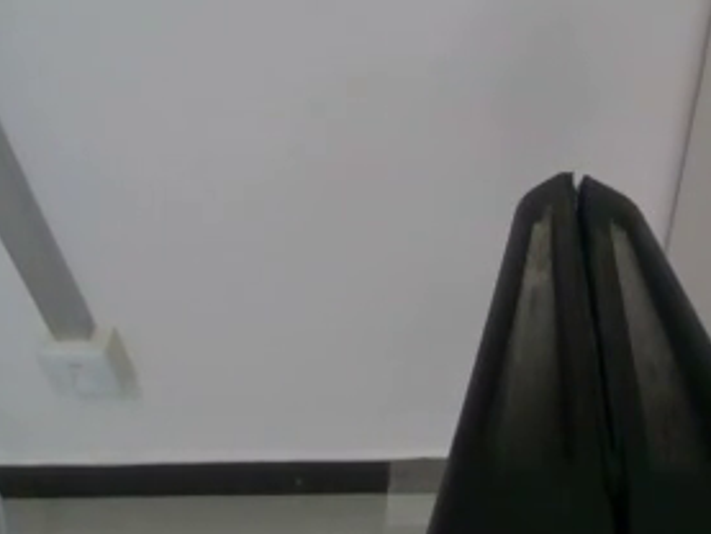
The surface at [42, 260] to the surface at [275, 435], how far? Measure in inches. Leave out the unit. 11.8
Report the depth value at the surface at [121, 455]. Measure in inches. Leave out the unit. 36.9
distance from the surface at [376, 489] to the surface at [519, 37]? Measure in inches. Leave out the unit. 22.3
Estimate depth: the surface at [157, 152]. Measure in inches. Leave out the unit. 25.7
Range to the surface at [42, 260]? Measure in inches. Leave out the unit. 28.7
